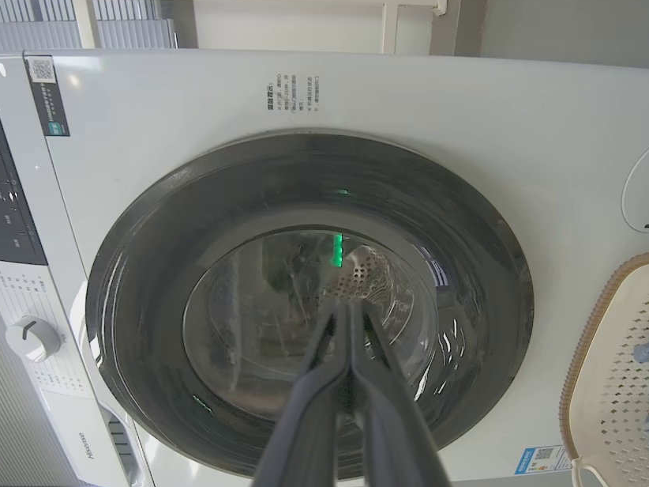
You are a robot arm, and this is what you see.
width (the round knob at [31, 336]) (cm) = 5
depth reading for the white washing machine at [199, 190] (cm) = 32
